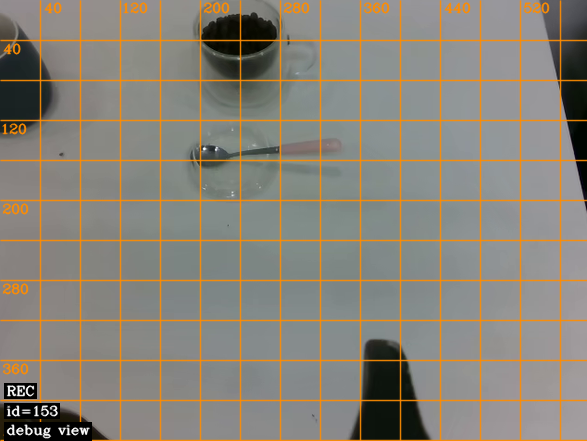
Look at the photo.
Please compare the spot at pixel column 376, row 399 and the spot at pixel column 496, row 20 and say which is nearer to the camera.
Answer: spot at pixel column 376, row 399
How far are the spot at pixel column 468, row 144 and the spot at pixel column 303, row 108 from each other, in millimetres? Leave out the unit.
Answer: 173
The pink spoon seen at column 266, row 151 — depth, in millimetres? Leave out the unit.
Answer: 559
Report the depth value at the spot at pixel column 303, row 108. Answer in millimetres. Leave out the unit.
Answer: 595
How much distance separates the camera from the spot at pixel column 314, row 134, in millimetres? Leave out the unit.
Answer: 579
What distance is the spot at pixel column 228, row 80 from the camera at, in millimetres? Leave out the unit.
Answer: 567
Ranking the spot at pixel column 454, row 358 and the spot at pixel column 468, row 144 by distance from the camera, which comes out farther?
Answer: spot at pixel column 468, row 144
